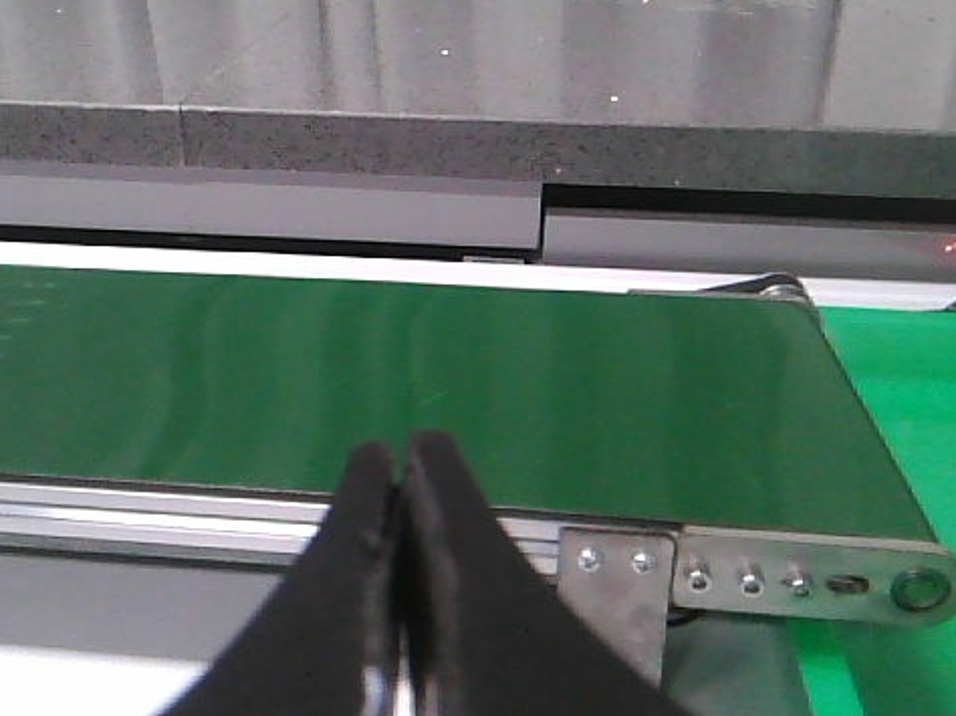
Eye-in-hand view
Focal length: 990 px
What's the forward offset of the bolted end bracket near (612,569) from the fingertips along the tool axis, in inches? 6
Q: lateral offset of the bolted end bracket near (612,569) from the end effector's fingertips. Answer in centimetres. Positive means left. -6
